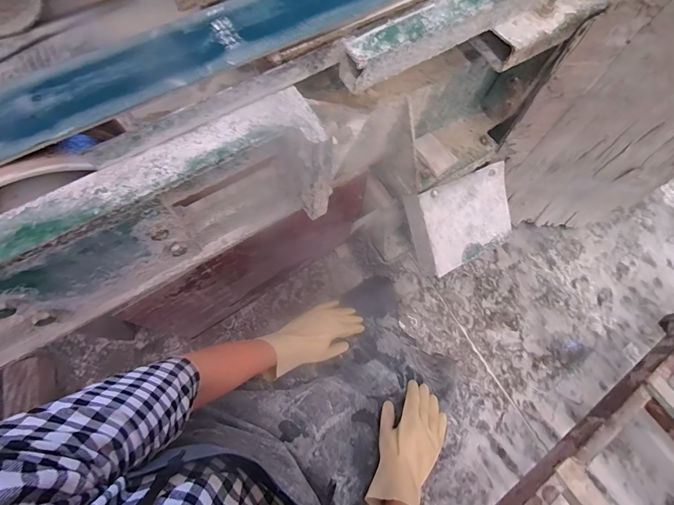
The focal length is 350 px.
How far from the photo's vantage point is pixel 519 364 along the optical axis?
109.3 cm

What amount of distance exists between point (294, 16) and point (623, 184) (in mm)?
1038

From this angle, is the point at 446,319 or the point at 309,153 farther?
the point at 446,319

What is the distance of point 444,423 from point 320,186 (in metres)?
0.46

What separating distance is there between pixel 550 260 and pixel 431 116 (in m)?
0.76

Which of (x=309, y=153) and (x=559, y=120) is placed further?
(x=559, y=120)

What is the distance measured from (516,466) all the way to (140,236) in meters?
1.13

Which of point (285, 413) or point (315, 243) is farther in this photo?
point (315, 243)

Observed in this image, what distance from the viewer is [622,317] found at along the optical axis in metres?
1.16

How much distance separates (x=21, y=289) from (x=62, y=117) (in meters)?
0.23

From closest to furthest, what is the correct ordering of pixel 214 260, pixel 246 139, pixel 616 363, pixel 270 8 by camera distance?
pixel 246 139 < pixel 270 8 < pixel 214 260 < pixel 616 363

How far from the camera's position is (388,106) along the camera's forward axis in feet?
2.15

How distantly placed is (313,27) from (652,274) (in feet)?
4.57

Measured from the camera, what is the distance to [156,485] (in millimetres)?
219

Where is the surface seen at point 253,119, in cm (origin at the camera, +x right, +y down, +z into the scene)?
(-11.2, -17.7, 45.7)

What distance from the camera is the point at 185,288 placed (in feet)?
2.51

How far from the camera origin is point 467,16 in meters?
0.52

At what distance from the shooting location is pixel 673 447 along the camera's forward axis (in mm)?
1051

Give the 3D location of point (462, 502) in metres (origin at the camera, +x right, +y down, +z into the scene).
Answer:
(0.347, 0.691, 0.963)

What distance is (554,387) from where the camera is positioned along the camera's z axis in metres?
1.08

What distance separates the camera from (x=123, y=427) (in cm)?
25.1

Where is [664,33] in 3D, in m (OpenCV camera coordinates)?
(0.580, -0.391, 0.621)

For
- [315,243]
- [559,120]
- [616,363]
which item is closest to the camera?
[559,120]
